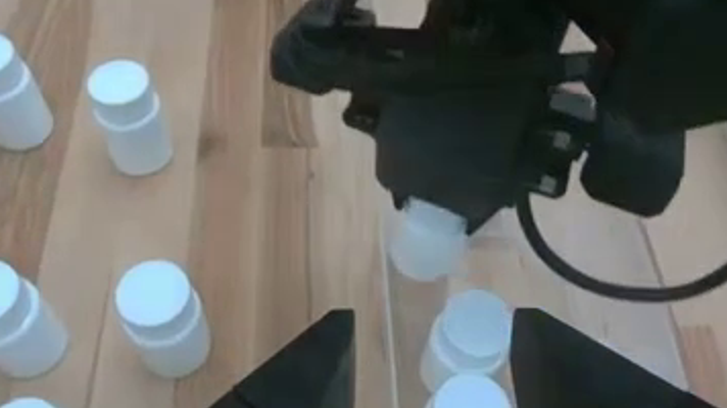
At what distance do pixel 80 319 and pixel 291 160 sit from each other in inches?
6.63

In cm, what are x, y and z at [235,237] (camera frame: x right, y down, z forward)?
(-8.1, 2.2, 42.5)

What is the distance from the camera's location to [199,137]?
18.39 inches

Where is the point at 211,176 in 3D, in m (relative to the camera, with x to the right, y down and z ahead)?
(-0.102, -0.018, 0.450)

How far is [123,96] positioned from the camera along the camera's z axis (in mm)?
392

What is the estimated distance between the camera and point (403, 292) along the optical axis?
41.1 centimetres

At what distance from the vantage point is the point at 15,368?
35.4 centimetres

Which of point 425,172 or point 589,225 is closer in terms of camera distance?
point 425,172

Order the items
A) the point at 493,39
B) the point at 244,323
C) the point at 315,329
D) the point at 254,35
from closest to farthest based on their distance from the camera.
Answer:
1. the point at 315,329
2. the point at 493,39
3. the point at 244,323
4. the point at 254,35

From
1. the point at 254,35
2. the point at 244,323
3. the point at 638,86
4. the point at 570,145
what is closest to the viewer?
the point at 638,86

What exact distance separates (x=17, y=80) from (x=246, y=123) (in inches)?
5.77

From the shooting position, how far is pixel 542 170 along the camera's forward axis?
0.291 metres

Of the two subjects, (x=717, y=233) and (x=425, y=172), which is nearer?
(x=425, y=172)

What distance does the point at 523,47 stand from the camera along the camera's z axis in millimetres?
246

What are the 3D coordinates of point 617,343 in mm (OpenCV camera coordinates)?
(156, 86, 402)

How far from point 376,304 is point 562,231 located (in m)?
0.138

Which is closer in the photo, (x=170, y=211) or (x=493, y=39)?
(x=493, y=39)

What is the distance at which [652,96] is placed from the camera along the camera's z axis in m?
0.179

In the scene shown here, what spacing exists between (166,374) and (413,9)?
35.3 cm

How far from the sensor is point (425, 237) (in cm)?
36.4

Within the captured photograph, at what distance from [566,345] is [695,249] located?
0.407 metres

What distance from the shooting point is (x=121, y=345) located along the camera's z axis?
38.1cm

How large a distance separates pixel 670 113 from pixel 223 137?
1.110 ft
